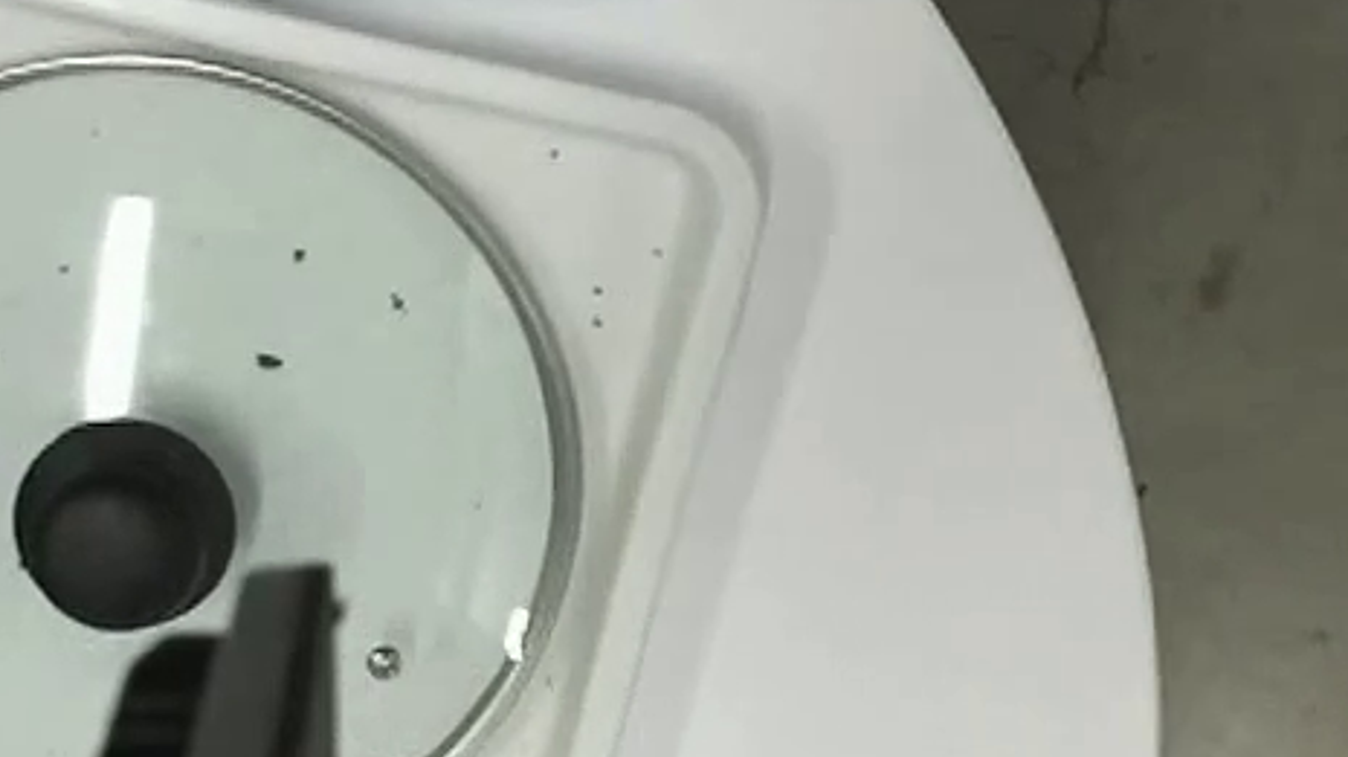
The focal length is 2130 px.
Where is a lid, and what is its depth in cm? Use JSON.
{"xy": [137, 343], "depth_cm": 59.0}
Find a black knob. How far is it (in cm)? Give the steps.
Pixel: (123, 503)
Opposite edges: (56, 441), (193, 606)
Size in pixels = √((193 − 56)² + (606 − 441)²) = 214 px
Physical size ≈ 5.7 cm
Depth = focal length × physical size ÷ size in pixels = 2130 × 5.7 ÷ 214 = 56.7 cm
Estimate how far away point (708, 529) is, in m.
0.612
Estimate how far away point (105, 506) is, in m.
0.550
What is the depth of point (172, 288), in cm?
58.6
